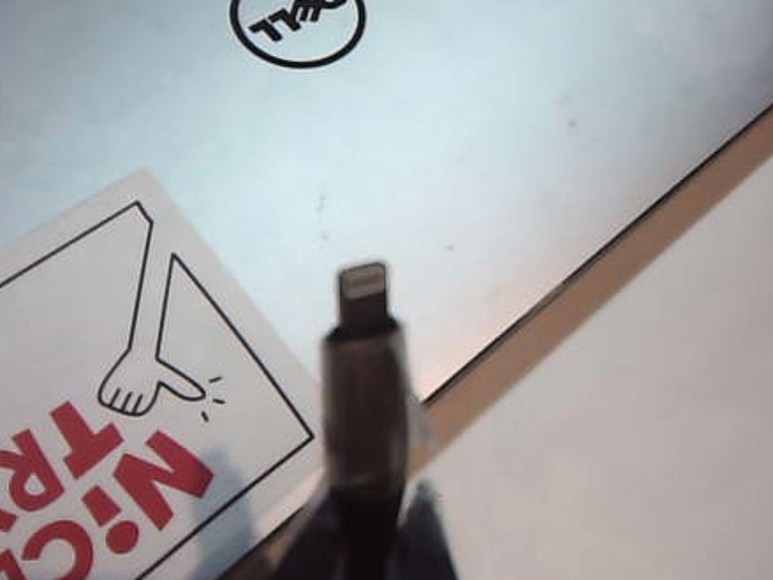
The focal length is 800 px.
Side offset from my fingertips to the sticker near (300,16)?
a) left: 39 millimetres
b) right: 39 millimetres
a) left: 39 millimetres
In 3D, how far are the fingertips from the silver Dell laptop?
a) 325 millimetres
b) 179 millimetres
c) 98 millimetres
b) 179 millimetres
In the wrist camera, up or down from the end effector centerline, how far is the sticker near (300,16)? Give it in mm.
Up: 9 millimetres.
